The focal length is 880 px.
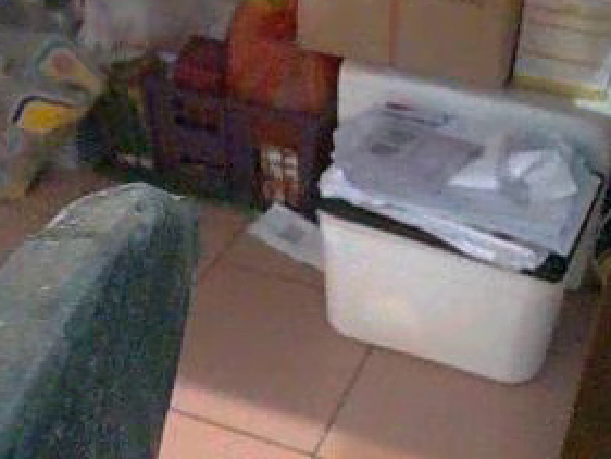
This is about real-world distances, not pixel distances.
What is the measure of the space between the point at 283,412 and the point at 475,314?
9.88 inches

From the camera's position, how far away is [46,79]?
4.179 feet

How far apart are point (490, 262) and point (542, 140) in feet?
0.60

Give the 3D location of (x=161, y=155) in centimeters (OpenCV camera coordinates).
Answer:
(-21.5, -11.6, 139.1)

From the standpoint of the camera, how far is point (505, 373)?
1.04 metres

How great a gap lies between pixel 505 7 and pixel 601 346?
476 mm

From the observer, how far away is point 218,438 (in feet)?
3.35

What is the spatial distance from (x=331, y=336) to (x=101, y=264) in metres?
1.07

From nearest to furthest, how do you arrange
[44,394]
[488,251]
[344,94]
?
[44,394]
[488,251]
[344,94]

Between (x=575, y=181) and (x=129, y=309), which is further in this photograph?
(x=575, y=181)

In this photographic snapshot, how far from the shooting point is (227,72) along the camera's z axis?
1285 millimetres

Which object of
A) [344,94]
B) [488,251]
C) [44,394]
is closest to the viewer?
[44,394]

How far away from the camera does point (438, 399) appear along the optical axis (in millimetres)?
1051

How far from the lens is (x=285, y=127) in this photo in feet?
4.14

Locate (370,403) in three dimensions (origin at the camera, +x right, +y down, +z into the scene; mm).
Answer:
(80, 203, 1050)

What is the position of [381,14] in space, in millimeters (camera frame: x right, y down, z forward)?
(98, -273, 1105)

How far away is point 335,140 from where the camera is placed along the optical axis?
3.454 feet

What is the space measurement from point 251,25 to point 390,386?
1.756 feet

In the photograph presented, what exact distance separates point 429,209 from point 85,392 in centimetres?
89.0

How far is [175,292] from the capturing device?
0.308ft

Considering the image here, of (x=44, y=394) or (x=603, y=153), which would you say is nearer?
(x=44, y=394)

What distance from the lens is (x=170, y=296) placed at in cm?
9.2
